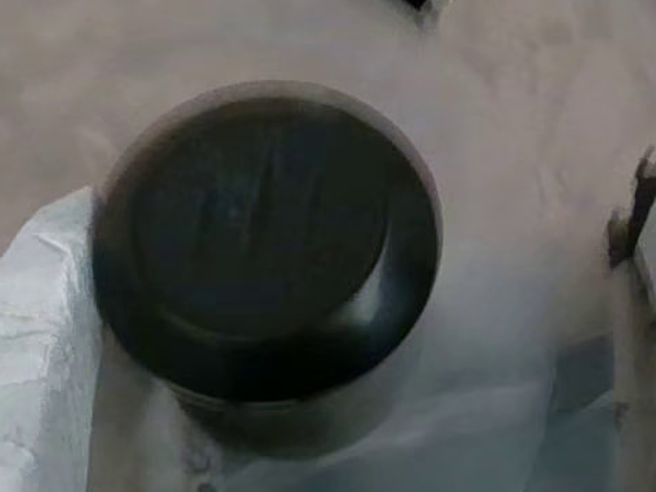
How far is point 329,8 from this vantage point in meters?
0.115

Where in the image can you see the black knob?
[264,248]

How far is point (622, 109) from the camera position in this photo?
0.107 metres

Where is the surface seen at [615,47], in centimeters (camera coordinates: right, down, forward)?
(3.5, -2.4, 10.9)

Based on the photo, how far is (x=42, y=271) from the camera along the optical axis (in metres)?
0.081

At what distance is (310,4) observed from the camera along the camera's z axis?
0.116 m

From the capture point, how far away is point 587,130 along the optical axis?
10.7 cm

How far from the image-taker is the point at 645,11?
110 mm

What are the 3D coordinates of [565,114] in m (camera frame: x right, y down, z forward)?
(0.029, -0.016, 0.108)

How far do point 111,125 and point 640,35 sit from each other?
0.066 meters

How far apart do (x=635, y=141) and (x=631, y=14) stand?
0.67 inches

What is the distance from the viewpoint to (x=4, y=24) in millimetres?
118

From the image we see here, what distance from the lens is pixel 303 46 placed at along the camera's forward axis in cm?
11.4
